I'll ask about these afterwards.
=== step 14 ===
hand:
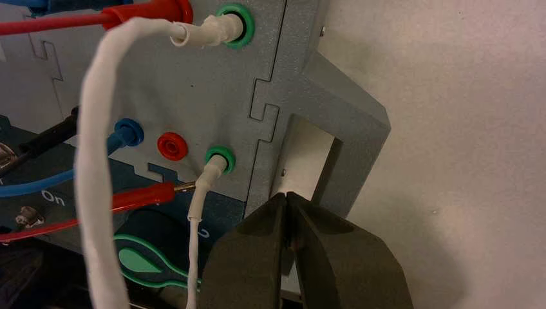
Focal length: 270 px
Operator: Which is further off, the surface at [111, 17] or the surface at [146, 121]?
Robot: The surface at [146, 121].
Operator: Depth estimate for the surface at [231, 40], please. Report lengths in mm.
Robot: 89 mm.
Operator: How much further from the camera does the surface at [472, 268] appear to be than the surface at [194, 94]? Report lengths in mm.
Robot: 122 mm.
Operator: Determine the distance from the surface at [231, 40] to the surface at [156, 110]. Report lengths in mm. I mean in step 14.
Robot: 52 mm.
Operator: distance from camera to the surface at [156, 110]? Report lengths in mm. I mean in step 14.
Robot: 120 mm.
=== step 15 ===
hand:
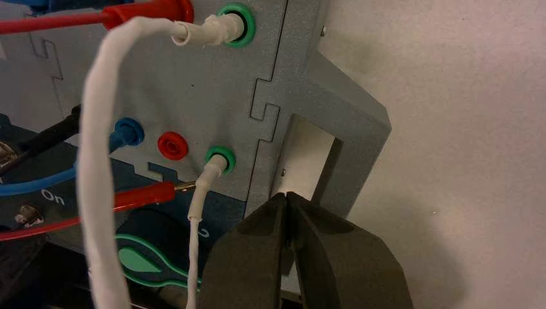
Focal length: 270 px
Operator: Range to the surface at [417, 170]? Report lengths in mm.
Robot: 202 mm.
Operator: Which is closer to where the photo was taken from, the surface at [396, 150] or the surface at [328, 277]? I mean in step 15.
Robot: The surface at [328, 277].
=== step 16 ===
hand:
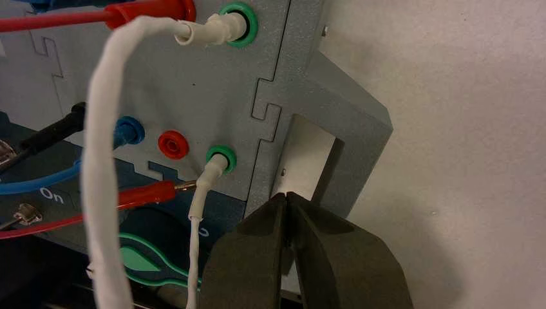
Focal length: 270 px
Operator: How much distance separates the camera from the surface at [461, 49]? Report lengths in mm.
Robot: 157 mm.
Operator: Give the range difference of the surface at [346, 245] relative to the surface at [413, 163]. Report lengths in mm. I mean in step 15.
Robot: -119 mm.
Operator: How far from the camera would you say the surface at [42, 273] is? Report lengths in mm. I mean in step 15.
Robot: 389 mm.
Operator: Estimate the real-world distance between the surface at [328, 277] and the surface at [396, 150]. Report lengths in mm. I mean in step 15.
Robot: 150 mm.
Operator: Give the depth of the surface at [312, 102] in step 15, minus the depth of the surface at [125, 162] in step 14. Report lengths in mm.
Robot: -40 mm.
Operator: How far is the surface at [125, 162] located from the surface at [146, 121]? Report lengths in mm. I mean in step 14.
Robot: 32 mm.
